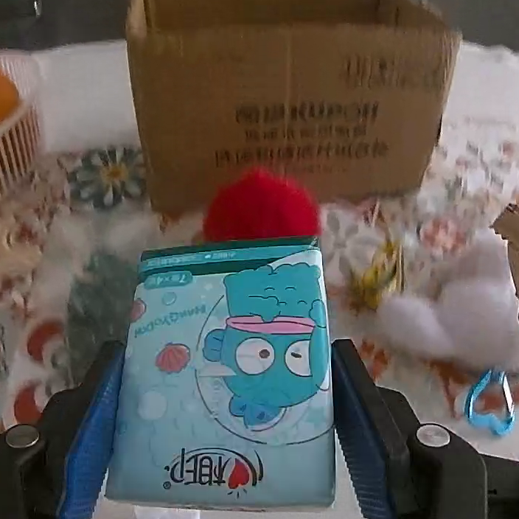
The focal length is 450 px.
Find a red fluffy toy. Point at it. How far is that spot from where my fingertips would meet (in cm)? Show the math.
Where the fingertips would meet: pixel (225, 353), depth ≈ 13.1 cm
Red fluffy toy: pixel (262, 204), depth ≈ 26.8 cm
Forward = object depth − fingertip depth = 26.8 − 13.1 = 13.7 cm
Right of the fingertips ≈ 2.2 cm
Down from the fingertips ≈ -5.3 cm
Total distance = √(forward² + right² + down²) = √(13.7² + 2.2² + (-5.3)²) = 14.9 cm
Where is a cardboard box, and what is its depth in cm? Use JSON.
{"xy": [319, 81], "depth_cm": 28.4}
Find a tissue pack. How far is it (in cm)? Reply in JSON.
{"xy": [225, 410], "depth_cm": 9.4}
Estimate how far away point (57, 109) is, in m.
0.50
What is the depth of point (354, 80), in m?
0.29
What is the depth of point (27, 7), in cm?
139.6
